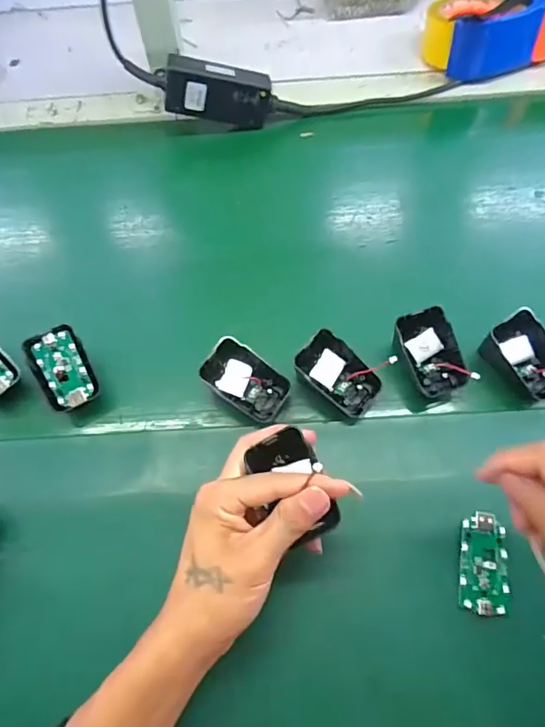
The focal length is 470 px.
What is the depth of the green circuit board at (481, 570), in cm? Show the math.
Opposite edges: (484, 511), (483, 616)
True span ≈ 7.2 cm
Span in the image = √((484 - 483)² + (616 - 511)²) = 105 px
Distance = focal length × true span / span in the image = 470 × 7.2 / 105 = 32.2 cm
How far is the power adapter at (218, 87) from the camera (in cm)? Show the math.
Opposite edges: (165, 83), (268, 106)
True span ≈ 11.9 cm
Span in the image = √((268 - 165)² + (106 - 83)²) = 106 px
Distance = focal length × true span / span in the image = 470 × 11.9 / 106 = 52.8 cm
